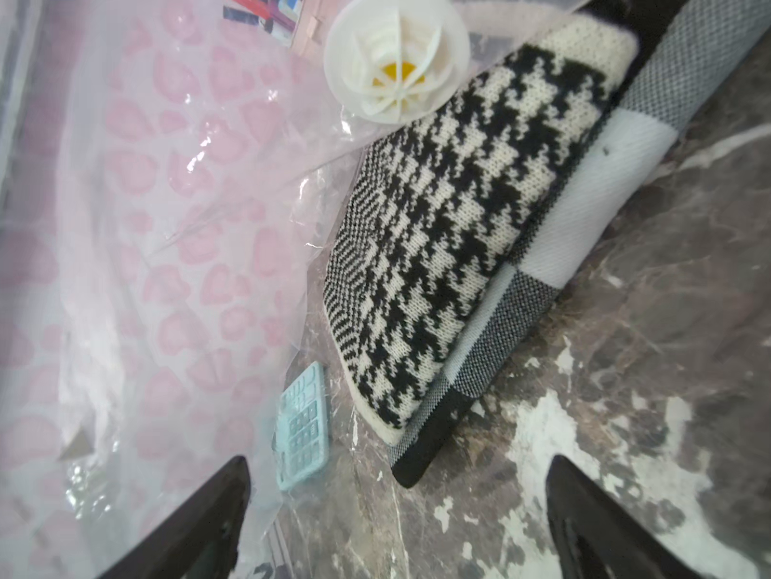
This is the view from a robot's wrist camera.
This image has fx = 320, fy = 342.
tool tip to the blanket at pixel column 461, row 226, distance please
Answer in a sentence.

The gap from the gripper tips to the blanket at pixel column 461, row 226 is around 0.111 m.

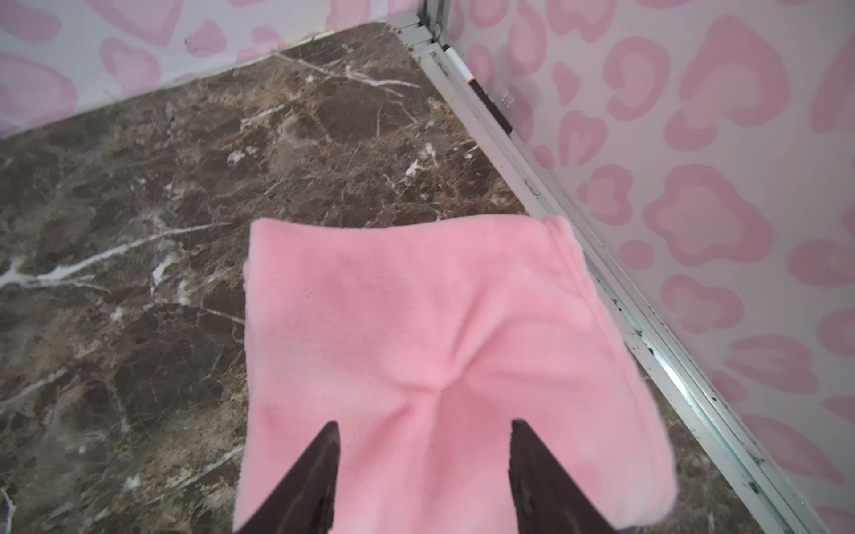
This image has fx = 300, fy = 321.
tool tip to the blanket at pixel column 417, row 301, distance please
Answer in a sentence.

The gap from the gripper tips to the blanket at pixel column 417, row 301 is around 0.125 m.

